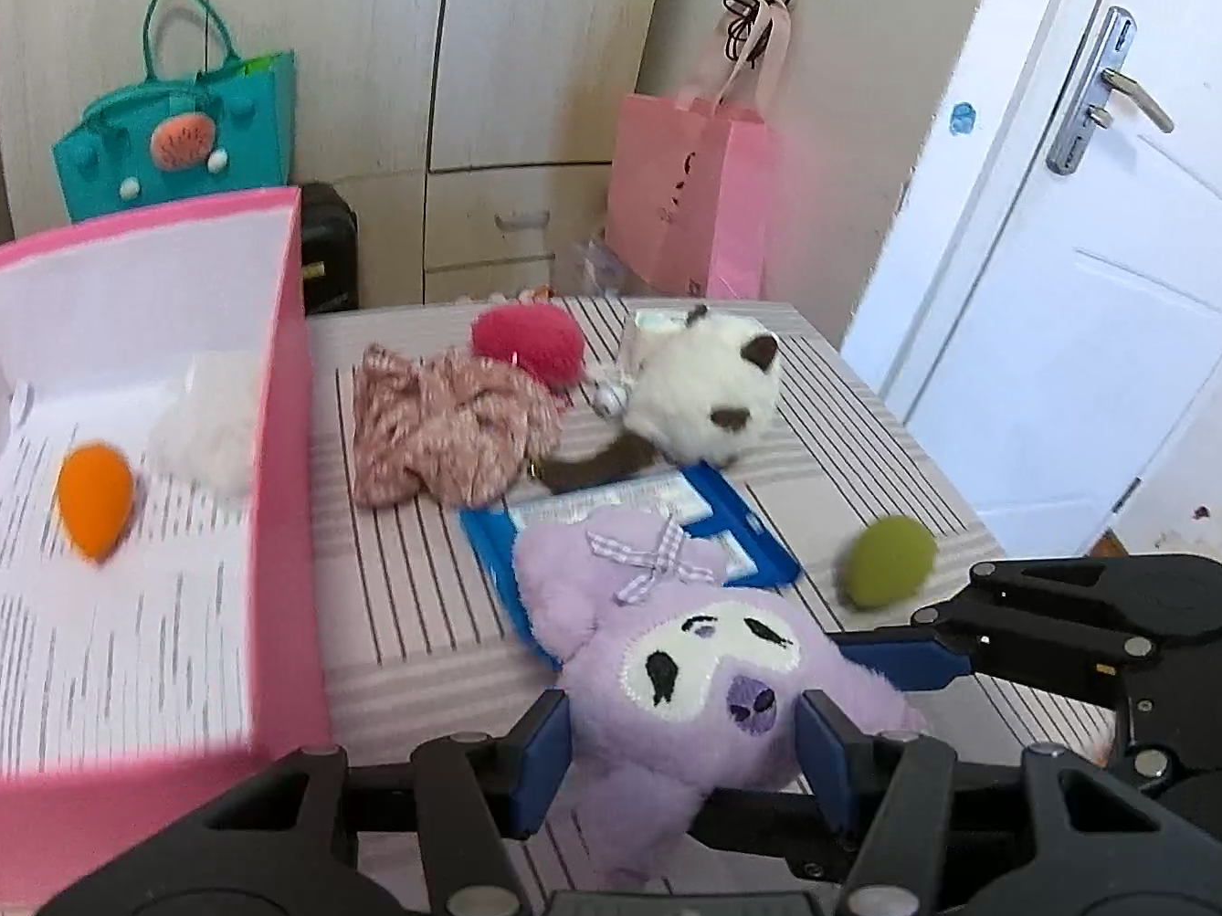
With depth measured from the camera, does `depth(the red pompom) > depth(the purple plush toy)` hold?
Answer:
yes
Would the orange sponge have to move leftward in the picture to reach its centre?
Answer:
no
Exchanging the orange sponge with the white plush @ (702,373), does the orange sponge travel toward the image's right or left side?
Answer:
right
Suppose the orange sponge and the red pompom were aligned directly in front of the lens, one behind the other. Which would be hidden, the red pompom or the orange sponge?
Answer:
the red pompom
